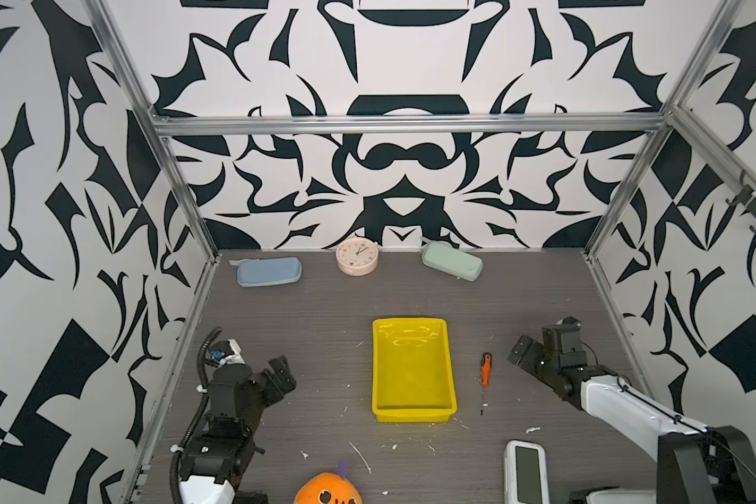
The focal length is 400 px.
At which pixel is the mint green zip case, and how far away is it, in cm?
(458, 262), 118.3 cm
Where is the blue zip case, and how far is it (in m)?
(268, 270), 1.151 m
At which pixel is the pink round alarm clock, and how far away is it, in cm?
(356, 256), 118.9 cm
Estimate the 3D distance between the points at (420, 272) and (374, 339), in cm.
31.9
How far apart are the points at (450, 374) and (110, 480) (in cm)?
74.1
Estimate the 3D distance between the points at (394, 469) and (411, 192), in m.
0.711
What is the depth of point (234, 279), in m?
1.150
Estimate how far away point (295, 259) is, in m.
1.169
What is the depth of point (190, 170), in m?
1.062
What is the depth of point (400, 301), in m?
1.129
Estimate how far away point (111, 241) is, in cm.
84.0
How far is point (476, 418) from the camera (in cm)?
90.9
